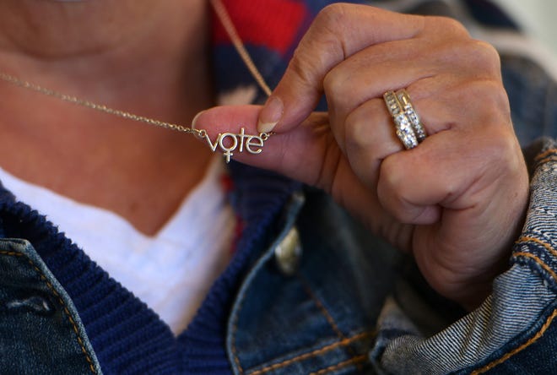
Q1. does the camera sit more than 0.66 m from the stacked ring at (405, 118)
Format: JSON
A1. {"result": false}

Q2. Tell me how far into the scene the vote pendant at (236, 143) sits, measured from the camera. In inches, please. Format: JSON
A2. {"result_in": 13.1}

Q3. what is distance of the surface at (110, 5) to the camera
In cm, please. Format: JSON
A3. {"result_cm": 38.9}

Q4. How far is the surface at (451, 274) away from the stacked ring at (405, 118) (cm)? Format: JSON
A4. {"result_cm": 6.2}

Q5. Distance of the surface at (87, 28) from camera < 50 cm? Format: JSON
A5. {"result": true}

